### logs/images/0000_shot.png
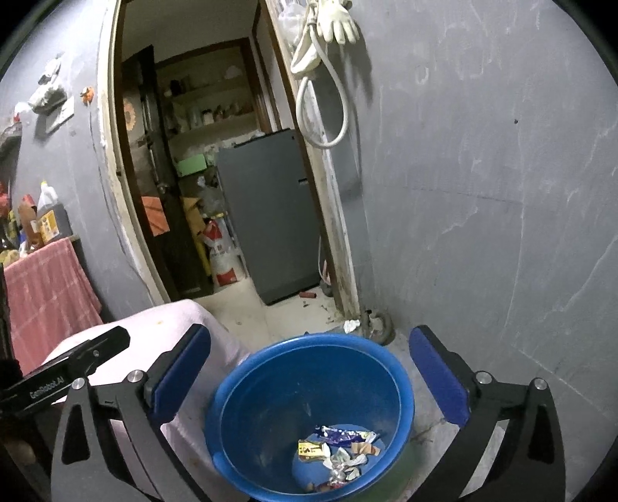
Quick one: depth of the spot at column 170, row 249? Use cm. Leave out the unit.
143.4
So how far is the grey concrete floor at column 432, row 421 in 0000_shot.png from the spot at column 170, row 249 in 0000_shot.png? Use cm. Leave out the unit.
167.6
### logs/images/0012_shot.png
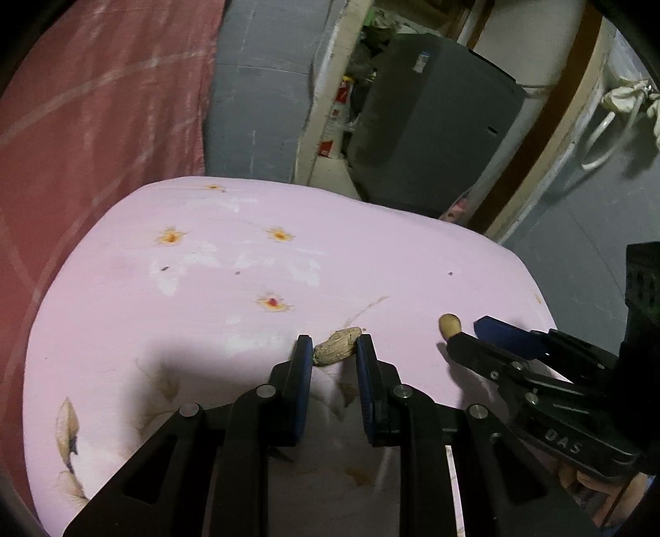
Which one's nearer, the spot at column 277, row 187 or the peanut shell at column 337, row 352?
peanut shell at column 337, row 352
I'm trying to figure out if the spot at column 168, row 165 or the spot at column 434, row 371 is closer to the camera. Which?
spot at column 434, row 371
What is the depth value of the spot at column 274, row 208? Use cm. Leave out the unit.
17.0
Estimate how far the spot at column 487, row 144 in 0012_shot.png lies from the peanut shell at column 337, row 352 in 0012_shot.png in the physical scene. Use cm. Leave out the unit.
117.0
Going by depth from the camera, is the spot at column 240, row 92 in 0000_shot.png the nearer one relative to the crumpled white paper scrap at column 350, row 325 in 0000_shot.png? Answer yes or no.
no
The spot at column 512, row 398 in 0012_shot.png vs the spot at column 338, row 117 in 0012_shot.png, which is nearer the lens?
spot at column 512, row 398 in 0012_shot.png
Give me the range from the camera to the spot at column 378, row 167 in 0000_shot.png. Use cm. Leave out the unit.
66.4
